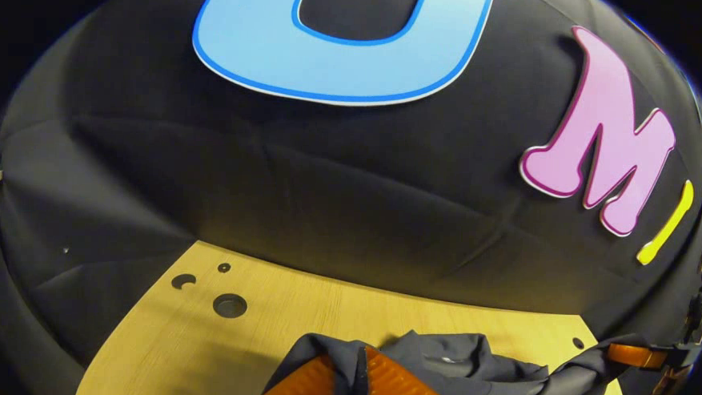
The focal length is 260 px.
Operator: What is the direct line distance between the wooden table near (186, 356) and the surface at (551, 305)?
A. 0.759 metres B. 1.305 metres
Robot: A. 0.759 metres
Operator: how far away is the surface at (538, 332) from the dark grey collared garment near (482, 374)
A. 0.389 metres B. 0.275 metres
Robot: B. 0.275 metres
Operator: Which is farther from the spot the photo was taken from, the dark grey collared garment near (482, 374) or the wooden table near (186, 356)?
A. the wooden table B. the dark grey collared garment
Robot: B. the dark grey collared garment
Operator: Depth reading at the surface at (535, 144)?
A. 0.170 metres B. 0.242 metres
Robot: B. 0.242 metres
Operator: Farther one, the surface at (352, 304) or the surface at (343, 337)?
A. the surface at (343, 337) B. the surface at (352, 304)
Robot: B. the surface at (352, 304)
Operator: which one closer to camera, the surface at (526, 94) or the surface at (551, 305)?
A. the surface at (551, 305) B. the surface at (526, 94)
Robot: B. the surface at (526, 94)
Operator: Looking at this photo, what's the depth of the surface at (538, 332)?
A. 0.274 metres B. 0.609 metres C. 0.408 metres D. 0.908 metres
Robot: C. 0.408 metres
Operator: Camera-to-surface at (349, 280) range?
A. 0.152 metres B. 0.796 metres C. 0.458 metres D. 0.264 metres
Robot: C. 0.458 metres
